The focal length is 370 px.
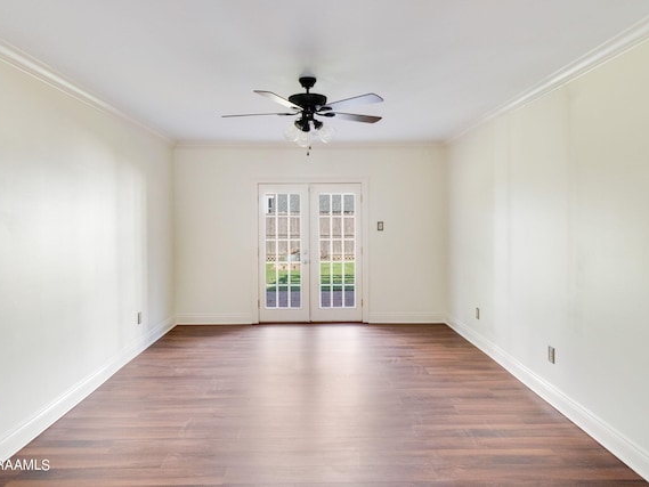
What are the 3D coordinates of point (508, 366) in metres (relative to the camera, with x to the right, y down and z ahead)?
(1.74, 1.17, 3.60)

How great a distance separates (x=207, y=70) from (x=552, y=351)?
3.34 m

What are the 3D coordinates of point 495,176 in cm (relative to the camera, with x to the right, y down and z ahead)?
(174, -69, 387)

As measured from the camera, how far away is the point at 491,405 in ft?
9.50

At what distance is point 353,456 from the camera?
7.36 feet

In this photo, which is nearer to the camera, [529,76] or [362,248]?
[529,76]

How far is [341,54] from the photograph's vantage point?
2410 millimetres

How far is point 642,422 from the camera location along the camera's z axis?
2.15 meters

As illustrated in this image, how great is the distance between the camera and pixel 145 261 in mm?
4187

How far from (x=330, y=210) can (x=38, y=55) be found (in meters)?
3.60

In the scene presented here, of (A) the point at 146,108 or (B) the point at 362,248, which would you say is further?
(B) the point at 362,248

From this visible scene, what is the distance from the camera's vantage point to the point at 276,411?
2.77 metres

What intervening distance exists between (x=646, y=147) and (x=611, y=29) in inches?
27.2

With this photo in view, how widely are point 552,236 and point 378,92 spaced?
1.79m

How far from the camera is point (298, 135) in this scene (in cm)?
282

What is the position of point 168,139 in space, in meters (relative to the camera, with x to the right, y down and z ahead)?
(-2.00, -1.33, 4.72)

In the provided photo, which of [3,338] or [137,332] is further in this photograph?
[137,332]

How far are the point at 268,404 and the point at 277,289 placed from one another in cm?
250

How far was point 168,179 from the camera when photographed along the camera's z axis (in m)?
4.87

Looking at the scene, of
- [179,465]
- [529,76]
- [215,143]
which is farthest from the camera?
[215,143]

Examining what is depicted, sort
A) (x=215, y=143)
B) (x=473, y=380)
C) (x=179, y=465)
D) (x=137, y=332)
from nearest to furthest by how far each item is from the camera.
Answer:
(x=179, y=465)
(x=473, y=380)
(x=137, y=332)
(x=215, y=143)

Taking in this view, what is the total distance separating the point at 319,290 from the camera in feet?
17.5

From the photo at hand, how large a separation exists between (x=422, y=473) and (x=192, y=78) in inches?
119
